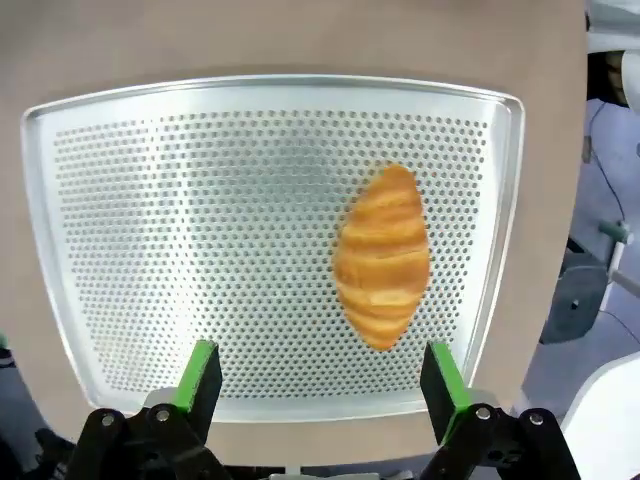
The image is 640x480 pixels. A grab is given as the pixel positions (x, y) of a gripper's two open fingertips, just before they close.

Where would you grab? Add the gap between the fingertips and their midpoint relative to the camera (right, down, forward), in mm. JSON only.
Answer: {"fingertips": [[322, 249], [432, 272]], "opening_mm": 88, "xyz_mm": [43, 11, 265]}

